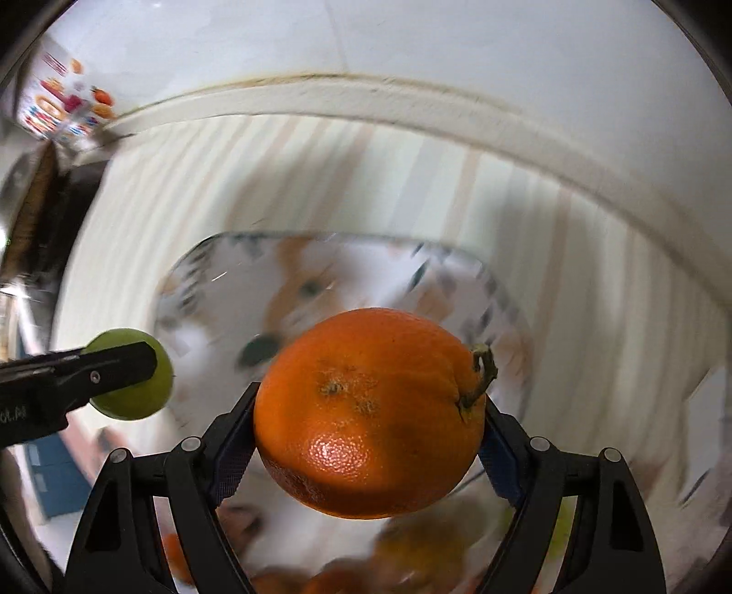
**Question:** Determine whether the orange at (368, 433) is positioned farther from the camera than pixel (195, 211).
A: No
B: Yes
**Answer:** A

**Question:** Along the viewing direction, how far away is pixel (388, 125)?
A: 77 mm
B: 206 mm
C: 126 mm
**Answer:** B

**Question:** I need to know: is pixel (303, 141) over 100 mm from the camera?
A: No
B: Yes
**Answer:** B

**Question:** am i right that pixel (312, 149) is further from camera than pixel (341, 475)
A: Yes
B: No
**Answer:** A

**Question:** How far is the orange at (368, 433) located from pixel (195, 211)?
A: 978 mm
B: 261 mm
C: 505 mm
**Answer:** B

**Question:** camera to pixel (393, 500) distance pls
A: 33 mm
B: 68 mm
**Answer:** B

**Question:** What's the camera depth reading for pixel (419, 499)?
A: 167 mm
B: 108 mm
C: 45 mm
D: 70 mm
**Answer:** D

